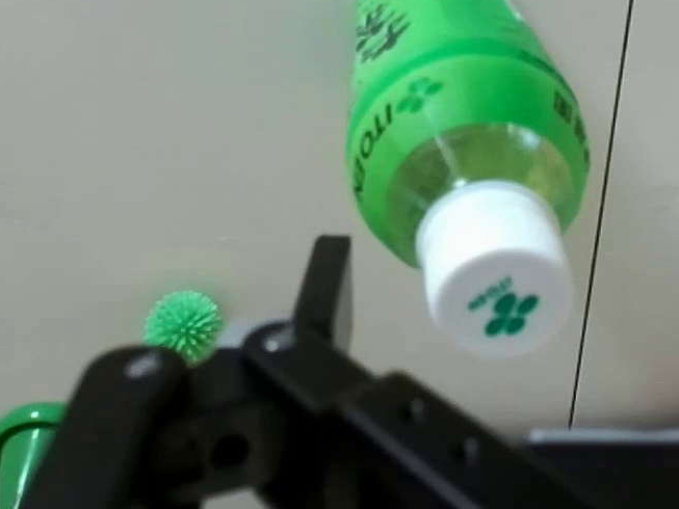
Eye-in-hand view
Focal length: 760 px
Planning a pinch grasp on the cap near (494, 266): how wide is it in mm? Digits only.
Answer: 29
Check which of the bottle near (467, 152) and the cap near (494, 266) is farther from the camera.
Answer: bottle
